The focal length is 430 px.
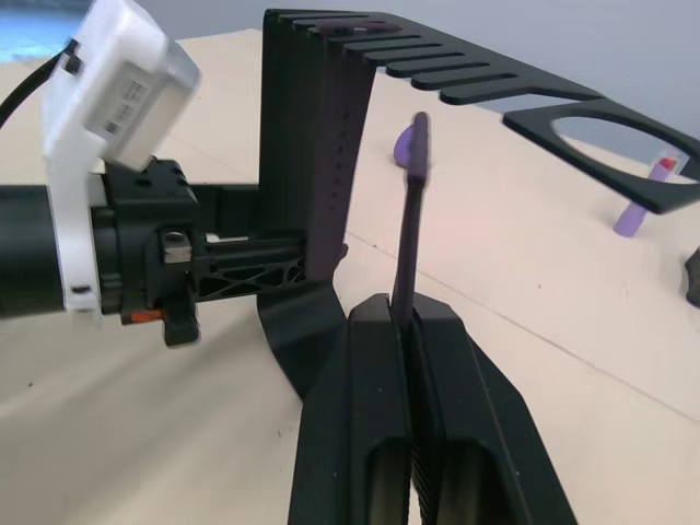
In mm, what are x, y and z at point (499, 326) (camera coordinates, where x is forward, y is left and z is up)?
(283, -100, -43)

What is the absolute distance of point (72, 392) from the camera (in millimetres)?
212

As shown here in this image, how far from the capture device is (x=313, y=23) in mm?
134

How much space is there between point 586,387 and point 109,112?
27.3 cm

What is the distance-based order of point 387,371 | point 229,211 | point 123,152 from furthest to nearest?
point 229,211, point 123,152, point 387,371

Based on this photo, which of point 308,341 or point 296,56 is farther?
point 308,341

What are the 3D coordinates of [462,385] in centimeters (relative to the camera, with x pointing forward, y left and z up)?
(6.4, -1.7, -1.9)

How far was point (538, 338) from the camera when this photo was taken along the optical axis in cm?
27.9

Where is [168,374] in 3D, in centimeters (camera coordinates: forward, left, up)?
(22.6, 9.4, -6.0)

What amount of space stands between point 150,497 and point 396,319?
165 millimetres

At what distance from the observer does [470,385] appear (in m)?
0.06

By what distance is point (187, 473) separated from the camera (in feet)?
0.62

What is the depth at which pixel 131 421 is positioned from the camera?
0.20 metres

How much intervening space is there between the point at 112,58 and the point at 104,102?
12 millimetres

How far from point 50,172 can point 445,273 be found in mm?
256

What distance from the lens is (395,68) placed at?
0.10m

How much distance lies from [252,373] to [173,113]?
15.0cm

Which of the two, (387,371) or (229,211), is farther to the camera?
(229,211)

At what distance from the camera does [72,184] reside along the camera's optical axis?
4.80 inches

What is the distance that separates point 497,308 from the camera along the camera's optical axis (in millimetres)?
296

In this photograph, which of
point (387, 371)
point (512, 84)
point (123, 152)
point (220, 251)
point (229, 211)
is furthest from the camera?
point (229, 211)

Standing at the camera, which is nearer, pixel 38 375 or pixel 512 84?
pixel 512 84

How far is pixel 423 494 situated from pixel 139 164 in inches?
4.64
